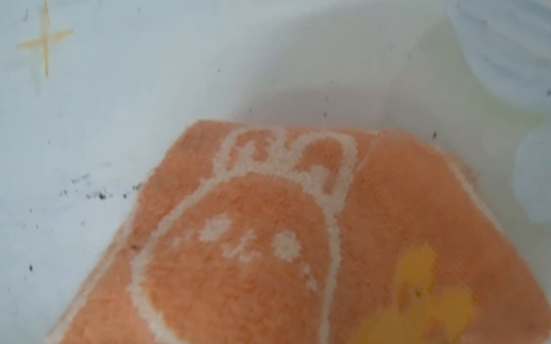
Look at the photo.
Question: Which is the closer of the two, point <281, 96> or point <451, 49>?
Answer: Point <451, 49>.

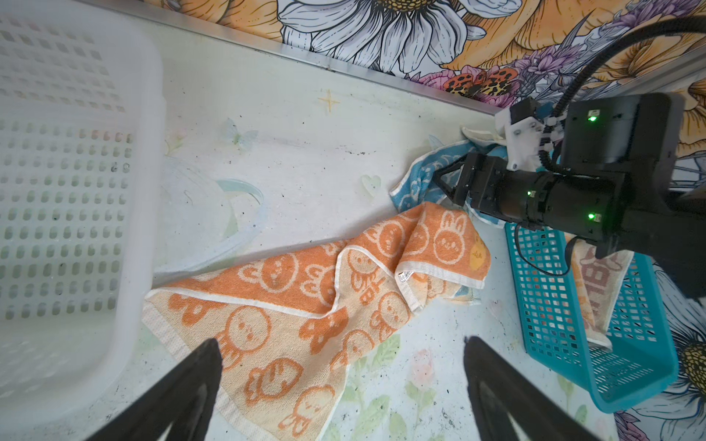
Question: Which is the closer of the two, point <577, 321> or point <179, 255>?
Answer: Point <179, 255>.

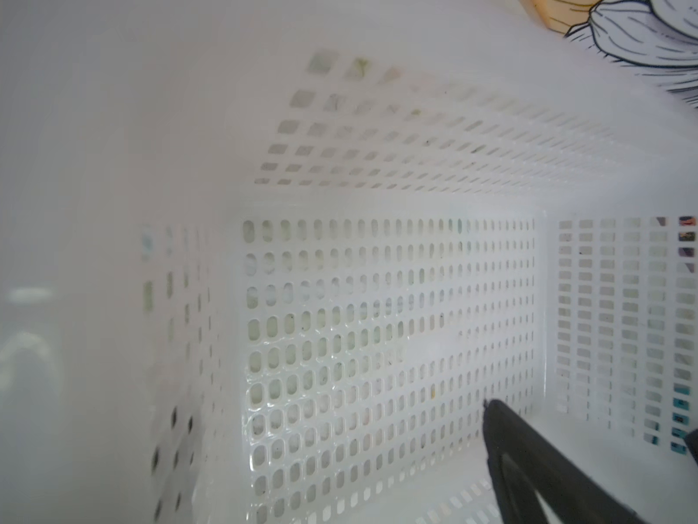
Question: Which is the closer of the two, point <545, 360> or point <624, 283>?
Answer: Point <624, 283>.

